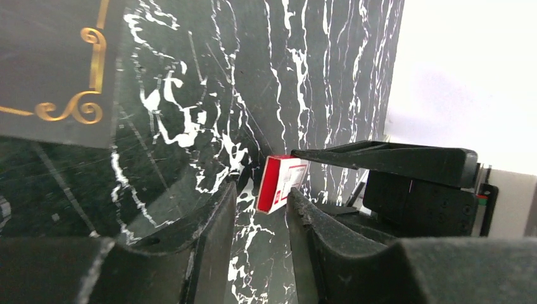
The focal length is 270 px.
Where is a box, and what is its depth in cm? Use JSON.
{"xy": [282, 183], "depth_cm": 20.1}
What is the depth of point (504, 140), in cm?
56.7
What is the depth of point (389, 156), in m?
0.19
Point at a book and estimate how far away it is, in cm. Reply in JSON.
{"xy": [50, 63], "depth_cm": 7.9}
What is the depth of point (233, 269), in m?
0.23
